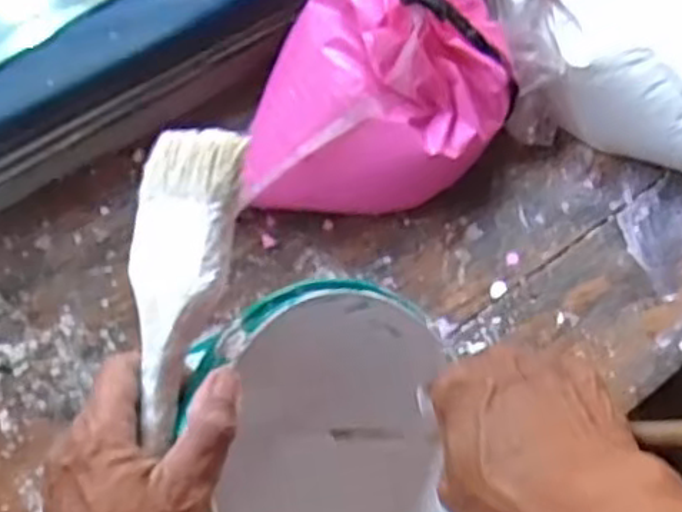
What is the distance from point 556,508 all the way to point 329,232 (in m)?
0.390

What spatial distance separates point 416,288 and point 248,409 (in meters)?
0.172

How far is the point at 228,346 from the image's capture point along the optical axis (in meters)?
0.408

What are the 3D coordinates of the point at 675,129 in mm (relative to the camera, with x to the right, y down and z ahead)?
(252, -95, 658)

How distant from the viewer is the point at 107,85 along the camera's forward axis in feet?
2.232

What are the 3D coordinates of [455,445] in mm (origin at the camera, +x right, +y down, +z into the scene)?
(47, 77, 359)

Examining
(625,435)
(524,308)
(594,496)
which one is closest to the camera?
(594,496)

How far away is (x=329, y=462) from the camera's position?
21.75 inches

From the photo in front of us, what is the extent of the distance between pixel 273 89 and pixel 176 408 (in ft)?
1.177

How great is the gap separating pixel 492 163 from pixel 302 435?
10.96 inches

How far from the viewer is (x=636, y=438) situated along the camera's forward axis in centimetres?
35.6

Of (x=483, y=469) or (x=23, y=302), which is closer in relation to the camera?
(x=483, y=469)

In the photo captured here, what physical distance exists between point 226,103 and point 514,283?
0.875 ft

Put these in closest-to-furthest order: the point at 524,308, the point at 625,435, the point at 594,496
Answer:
the point at 594,496
the point at 625,435
the point at 524,308

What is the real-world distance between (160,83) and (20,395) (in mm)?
250

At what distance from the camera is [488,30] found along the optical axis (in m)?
0.676

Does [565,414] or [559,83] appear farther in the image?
[559,83]

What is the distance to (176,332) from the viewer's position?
15.26 inches

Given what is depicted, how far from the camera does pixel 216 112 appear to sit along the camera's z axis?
713 millimetres

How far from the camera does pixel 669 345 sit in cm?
63.8

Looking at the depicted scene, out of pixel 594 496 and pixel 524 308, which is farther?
pixel 524 308

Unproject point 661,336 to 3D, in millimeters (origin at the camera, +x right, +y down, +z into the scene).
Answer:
(236, 59, 640)

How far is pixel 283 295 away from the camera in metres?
0.433
